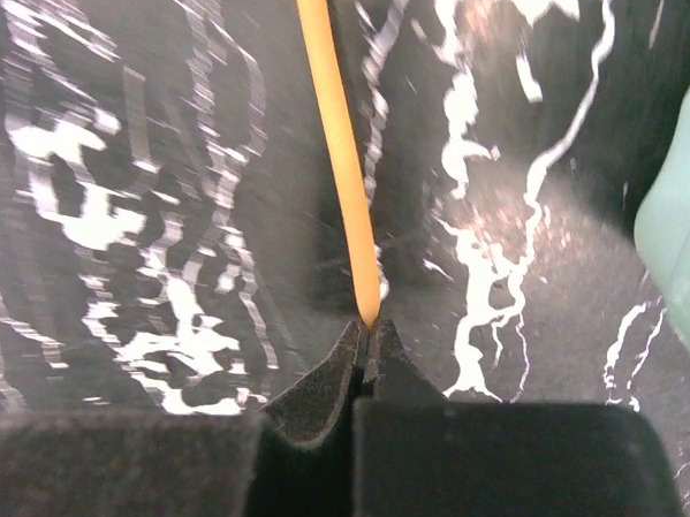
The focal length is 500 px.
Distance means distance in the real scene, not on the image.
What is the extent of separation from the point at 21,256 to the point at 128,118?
0.064 meters

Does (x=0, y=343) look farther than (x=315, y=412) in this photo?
Yes

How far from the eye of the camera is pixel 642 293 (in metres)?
0.158

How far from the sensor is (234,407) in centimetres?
19.5

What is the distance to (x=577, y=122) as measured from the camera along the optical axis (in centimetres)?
13.9

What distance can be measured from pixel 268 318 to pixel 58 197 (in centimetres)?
7.6

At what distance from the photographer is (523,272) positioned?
0.160 m

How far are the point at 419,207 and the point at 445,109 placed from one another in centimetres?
3.0

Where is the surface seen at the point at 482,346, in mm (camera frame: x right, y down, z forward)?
(49, 31, 173)

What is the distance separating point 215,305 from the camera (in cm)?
17.7

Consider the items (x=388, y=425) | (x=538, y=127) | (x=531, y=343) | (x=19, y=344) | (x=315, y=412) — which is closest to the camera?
(x=388, y=425)

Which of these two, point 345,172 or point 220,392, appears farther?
point 220,392

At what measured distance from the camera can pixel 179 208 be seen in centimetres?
16.4

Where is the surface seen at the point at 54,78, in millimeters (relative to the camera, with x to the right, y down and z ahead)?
(-82, -51, 151)

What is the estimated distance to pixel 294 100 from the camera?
146mm

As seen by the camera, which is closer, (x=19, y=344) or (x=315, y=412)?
(x=315, y=412)

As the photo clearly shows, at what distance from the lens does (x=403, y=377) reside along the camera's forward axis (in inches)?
3.70

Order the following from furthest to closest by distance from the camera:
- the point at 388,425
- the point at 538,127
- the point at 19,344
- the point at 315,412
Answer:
1. the point at 19,344
2. the point at 538,127
3. the point at 315,412
4. the point at 388,425

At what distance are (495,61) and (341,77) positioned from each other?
0.043 meters

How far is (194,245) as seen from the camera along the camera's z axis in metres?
0.169

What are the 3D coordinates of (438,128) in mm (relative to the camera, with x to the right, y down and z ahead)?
(27, -38, 145)

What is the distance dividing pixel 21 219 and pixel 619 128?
18.8cm

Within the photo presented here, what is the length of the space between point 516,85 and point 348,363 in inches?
3.59
